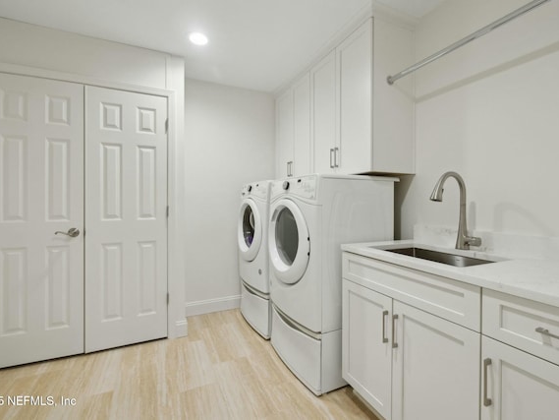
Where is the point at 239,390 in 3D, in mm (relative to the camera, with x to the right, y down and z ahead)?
(-245, 1094, 1648)

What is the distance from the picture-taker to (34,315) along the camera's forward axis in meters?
1.91

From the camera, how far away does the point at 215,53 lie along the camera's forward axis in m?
2.28

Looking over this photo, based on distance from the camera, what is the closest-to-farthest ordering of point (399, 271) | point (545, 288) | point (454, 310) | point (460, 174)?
1. point (545, 288)
2. point (454, 310)
3. point (399, 271)
4. point (460, 174)

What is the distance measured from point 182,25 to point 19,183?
5.15 ft

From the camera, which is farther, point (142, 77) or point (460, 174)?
point (142, 77)

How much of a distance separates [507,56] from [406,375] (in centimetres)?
164

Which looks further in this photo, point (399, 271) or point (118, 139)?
point (118, 139)

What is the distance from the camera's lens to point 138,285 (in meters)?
2.18

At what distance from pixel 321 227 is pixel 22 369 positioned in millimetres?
2251

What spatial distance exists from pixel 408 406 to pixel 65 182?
2.49 m

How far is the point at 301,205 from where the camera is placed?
1.71 metres

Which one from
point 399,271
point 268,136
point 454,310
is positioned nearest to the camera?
point 454,310

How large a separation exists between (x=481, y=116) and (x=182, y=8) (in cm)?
192

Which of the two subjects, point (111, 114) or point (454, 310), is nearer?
point (454, 310)

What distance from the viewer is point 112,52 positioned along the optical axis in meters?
2.10

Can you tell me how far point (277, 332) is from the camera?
2.02 m

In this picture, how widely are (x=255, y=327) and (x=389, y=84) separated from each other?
2172 mm

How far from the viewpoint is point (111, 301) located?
2102 millimetres

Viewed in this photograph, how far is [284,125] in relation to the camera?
2.90m

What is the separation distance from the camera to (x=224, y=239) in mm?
2892

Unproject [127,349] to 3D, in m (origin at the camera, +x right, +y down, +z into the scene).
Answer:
(-1.18, 1.08, 2.11)

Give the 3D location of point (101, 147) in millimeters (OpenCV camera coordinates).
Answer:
(-1348, -476, 2065)
